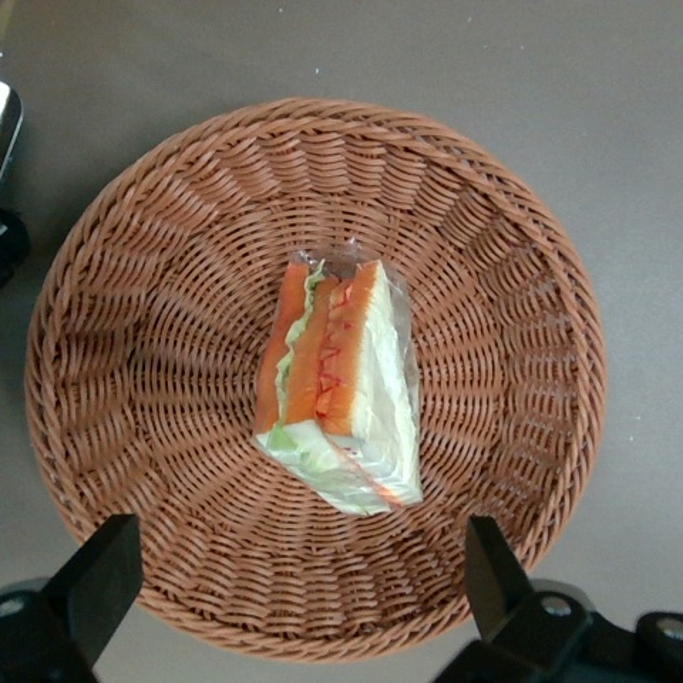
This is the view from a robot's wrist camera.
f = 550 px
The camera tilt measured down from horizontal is 80°.
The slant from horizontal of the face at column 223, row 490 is 4°.
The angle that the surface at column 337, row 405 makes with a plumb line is 32°.
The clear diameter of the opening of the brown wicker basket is 0.272 metres.
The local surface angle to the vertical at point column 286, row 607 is 35°.
